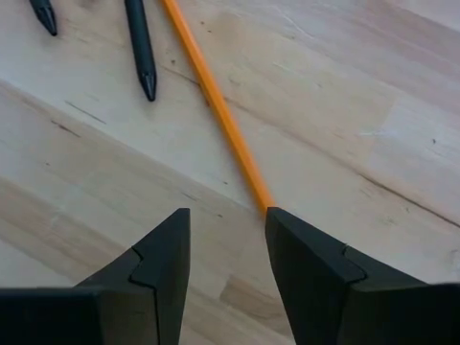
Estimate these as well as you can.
Query: How far apart are the fingertips and the orange pencil near (x=220, y=110)? A rough figure will do.
Result: 70 mm
